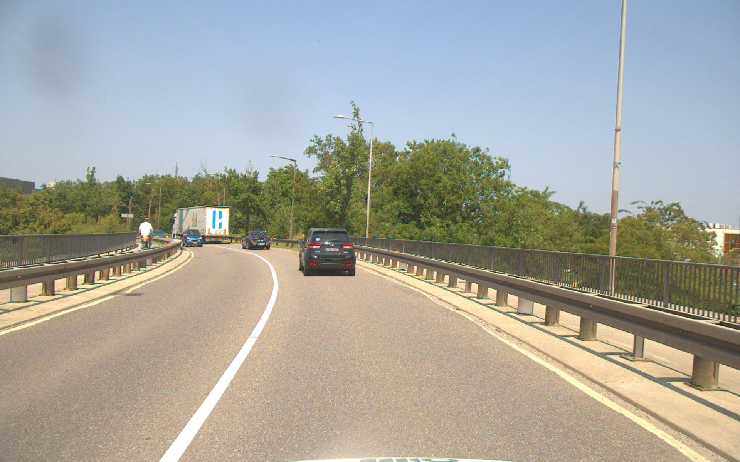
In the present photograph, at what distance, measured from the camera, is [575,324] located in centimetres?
979

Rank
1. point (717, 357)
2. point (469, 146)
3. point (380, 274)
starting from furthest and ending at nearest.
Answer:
point (469, 146) → point (380, 274) → point (717, 357)

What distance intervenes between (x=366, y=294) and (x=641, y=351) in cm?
868

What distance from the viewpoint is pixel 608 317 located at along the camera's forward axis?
7.31m

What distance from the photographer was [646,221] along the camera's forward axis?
158 ft

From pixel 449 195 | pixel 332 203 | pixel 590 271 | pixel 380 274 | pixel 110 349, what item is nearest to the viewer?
pixel 110 349

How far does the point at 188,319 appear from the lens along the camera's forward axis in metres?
10.7

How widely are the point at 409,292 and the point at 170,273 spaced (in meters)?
10.0

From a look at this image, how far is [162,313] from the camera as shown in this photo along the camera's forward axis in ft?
37.8

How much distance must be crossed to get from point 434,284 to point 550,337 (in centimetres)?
834

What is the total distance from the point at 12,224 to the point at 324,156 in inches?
1936

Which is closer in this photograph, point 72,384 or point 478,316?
point 72,384

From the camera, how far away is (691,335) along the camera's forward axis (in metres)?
5.80

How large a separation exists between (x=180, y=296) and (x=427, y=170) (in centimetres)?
2979

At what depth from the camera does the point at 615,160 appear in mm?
14118

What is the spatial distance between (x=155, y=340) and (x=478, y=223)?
3874 centimetres

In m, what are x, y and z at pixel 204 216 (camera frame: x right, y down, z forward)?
(-18.49, -1.09, 66.98)

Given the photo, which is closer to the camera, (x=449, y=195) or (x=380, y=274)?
(x=380, y=274)

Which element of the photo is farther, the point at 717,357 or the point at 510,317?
the point at 510,317

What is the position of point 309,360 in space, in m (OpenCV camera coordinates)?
(-0.79, 1.51, 7.39)

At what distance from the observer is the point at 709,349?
5.44 m

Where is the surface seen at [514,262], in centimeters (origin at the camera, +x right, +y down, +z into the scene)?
(434, 106, 1952)

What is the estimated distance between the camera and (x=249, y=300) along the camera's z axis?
13.7m
